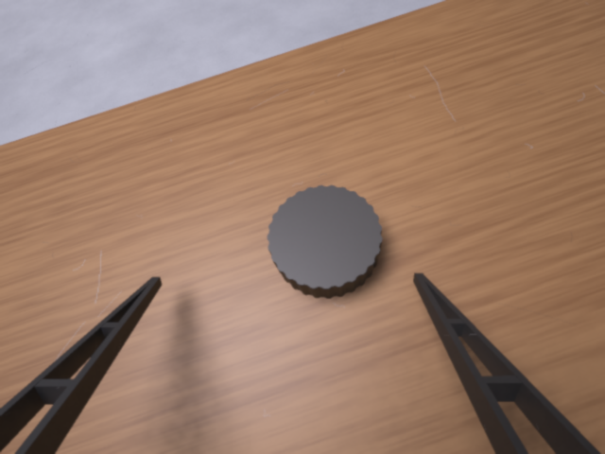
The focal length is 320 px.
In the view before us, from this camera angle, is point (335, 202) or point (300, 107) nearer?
point (335, 202)

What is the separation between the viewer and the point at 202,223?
6.53 inches

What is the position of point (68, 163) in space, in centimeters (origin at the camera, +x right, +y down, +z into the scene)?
(-14.9, -4.1, 20.2)

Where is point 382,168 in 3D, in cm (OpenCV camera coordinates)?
(4.2, -3.1, 16.6)

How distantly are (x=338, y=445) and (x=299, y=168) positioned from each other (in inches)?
4.98

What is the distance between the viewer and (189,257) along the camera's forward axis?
158 millimetres

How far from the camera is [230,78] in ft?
0.718

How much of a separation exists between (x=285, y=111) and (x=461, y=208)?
11.6cm

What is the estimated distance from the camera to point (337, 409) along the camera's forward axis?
0.119 metres

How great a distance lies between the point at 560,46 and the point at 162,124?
24.9cm

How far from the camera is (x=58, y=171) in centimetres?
19.9

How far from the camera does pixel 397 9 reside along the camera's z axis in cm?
23.0

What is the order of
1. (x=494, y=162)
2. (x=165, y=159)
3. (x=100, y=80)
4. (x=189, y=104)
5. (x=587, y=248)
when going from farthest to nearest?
1. (x=100, y=80)
2. (x=189, y=104)
3. (x=165, y=159)
4. (x=494, y=162)
5. (x=587, y=248)

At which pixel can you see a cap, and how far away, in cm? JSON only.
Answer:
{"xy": [325, 241], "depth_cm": 13.4}

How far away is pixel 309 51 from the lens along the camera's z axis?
22.0 cm

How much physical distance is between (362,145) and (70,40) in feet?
0.917

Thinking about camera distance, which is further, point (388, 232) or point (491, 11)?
point (491, 11)

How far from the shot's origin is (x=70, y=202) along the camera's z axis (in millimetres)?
186
